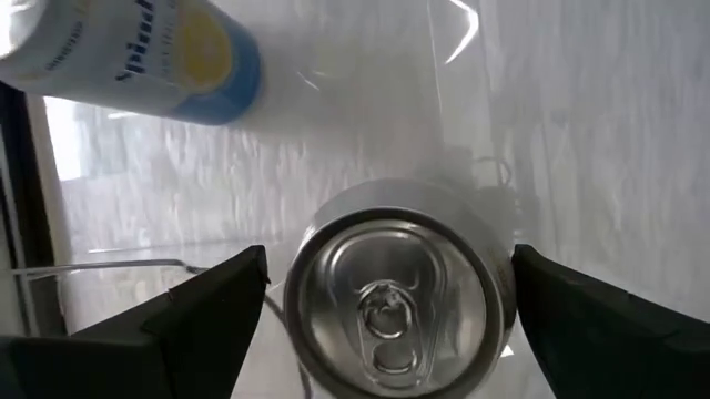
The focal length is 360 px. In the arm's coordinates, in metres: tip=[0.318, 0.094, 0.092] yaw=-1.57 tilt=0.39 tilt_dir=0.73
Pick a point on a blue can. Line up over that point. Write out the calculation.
Blue can: pixel (391, 290)
Spot straight below the gripper: (390, 265)
Error right in the image ≈ 0.004 m
Error up in the image ≈ -0.003 m
Image right, in the arm's axes = (cos(yaw), sin(yaw)) = (cos(-1.57), sin(-1.57)) = (0.001, -1.000)
Image up, in the arm's axes = (-sin(yaw), cos(yaw)) = (1.000, 0.001)
Move = error right × image right + error up × image up = 0.004 × (0.001, -1.000) + (-0.003) × (1.000, 0.001) = (-0.003, -0.004) m
Target = tip + move = (0.318, 0.094) + (-0.003, -0.004) = (0.315, 0.090) m
Distance to move = √((-0.003)² + (-0.004)²) = 0.005 m
Lined up before the move (within 0.02 m)? 0.005 < 0.02, so yes
